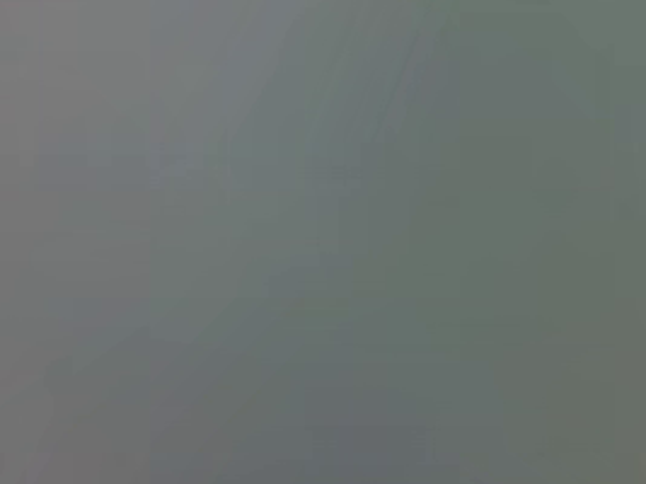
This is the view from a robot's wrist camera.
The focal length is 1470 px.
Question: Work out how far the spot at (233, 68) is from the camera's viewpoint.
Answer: 37.9 cm or so.

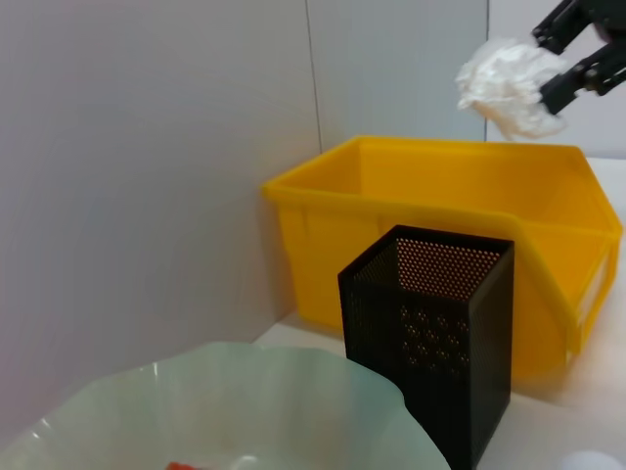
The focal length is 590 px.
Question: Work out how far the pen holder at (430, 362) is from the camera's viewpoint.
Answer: 30.0 cm or so.

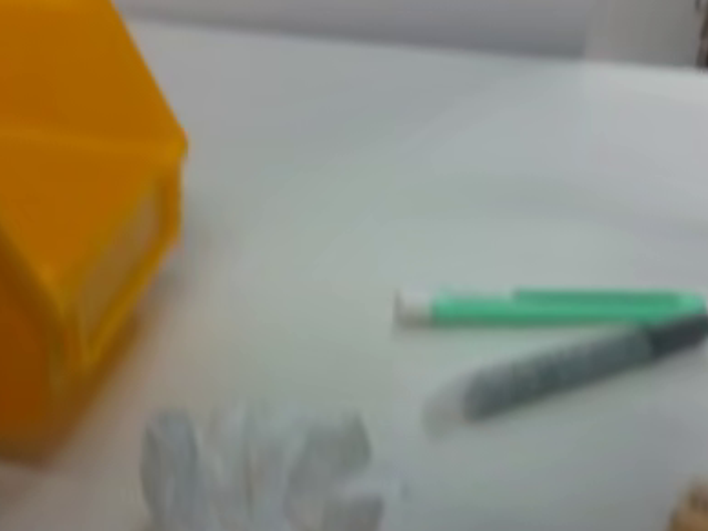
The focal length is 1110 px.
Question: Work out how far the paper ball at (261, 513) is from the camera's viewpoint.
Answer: 29.2 cm or so.

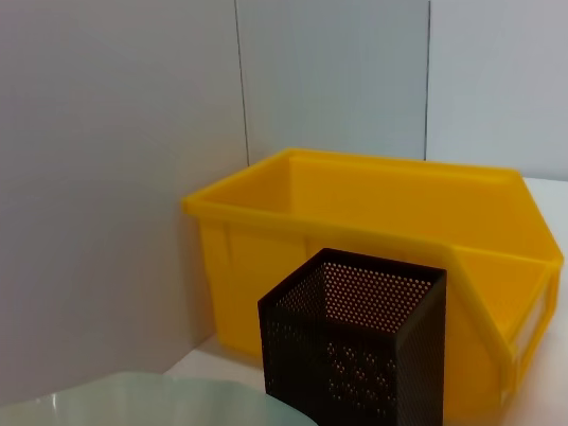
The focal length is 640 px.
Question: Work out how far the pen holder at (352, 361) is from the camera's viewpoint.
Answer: 29.4 cm or so.

